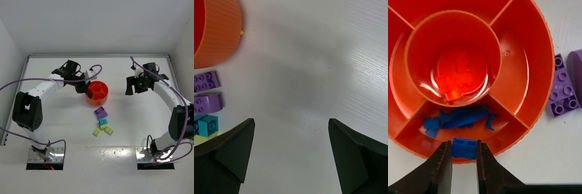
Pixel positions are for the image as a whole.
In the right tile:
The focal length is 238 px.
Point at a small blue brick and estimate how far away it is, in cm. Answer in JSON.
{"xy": [464, 147], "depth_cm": 16.1}
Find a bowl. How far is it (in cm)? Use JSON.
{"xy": [533, 46], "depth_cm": 20.5}
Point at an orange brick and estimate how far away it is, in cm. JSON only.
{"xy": [459, 76], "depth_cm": 22.2}
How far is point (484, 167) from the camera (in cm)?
9.9
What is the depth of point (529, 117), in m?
0.195
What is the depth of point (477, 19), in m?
0.150
